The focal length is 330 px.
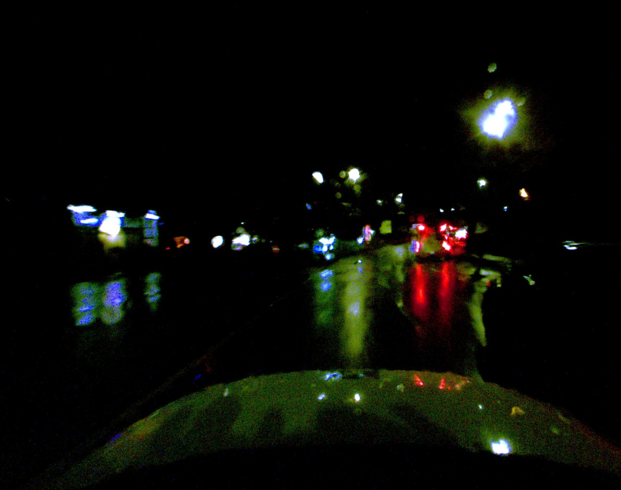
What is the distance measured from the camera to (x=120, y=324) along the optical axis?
6.74 m

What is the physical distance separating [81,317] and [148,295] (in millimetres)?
3235

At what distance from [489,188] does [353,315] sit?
1975 cm

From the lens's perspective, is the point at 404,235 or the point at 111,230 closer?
the point at 111,230

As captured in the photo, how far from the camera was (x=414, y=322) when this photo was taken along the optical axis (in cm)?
610

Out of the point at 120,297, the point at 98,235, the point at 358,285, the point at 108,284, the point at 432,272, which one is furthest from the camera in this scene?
the point at 98,235

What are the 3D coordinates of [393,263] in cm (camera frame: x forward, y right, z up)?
(7449, 1966, -422)

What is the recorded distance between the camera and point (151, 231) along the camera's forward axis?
47.8 m

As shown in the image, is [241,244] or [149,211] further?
[241,244]

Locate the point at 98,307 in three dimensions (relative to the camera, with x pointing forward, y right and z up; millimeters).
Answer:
(8611, -4988, -1483)

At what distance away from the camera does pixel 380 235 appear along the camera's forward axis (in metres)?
75.6

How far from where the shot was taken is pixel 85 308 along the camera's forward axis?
8.31 m

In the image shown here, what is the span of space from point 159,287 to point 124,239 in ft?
114

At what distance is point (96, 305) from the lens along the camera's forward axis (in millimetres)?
8847

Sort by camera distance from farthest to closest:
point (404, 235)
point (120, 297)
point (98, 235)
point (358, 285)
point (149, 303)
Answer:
point (404, 235), point (98, 235), point (358, 285), point (120, 297), point (149, 303)

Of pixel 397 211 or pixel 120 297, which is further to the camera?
pixel 397 211

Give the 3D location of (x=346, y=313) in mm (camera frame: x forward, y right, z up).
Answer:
(7164, 845, -1469)

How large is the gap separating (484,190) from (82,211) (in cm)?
3739

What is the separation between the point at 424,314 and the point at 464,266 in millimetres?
16980

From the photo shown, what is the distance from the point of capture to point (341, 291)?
1037 centimetres

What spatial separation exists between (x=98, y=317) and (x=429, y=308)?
7093mm

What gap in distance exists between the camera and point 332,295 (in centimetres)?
939

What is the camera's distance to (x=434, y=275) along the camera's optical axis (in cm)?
2686
